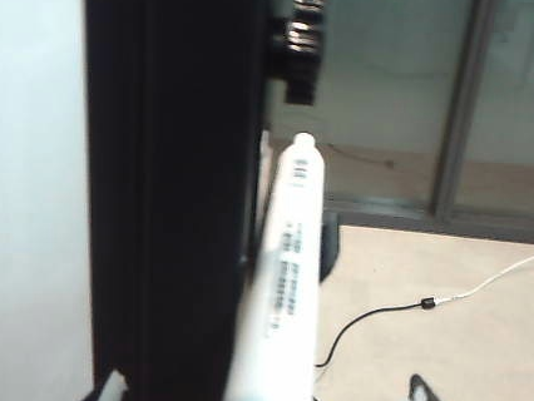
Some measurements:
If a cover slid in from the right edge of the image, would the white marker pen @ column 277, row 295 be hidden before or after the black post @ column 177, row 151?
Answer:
before
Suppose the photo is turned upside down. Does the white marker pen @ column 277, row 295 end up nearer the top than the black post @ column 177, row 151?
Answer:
yes
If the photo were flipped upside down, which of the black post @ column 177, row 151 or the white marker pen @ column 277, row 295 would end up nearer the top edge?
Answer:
the white marker pen
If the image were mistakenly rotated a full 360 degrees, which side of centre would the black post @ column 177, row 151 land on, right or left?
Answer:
left
